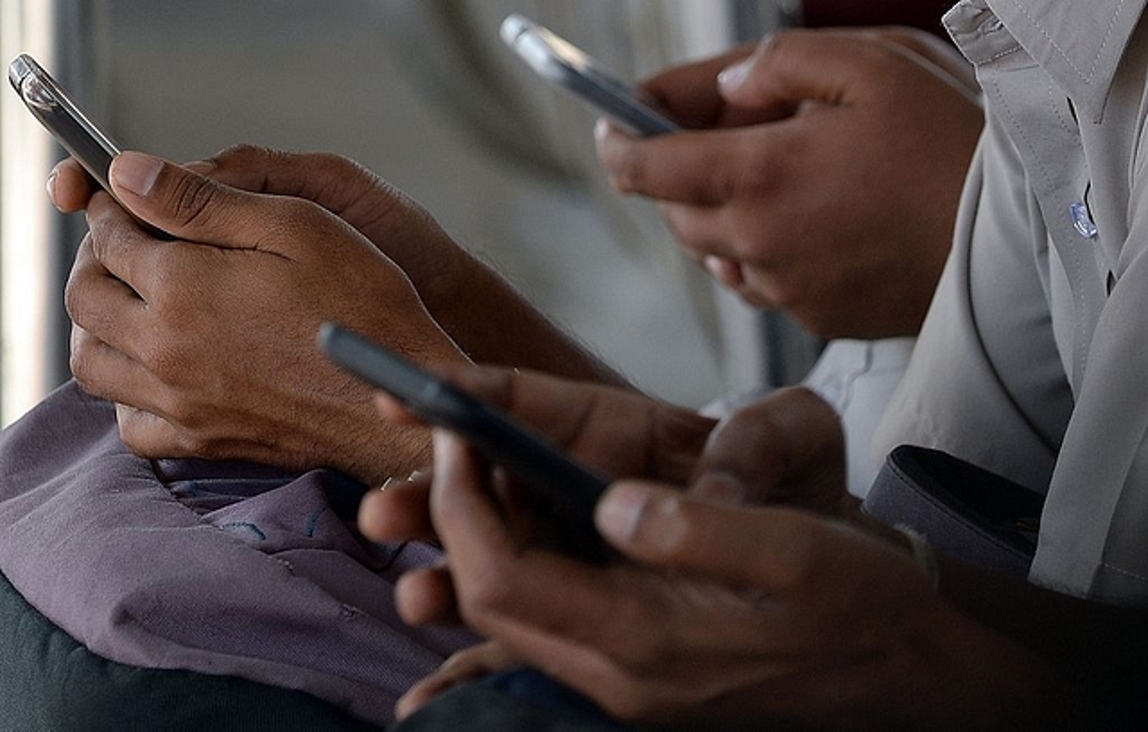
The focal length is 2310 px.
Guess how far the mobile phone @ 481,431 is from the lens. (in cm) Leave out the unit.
72.2
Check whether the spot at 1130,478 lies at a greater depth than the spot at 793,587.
Yes
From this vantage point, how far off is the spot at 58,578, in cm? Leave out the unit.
100.0
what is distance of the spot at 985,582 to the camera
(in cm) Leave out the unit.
91.5
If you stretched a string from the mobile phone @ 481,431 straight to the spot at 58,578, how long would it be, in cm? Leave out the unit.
34.6
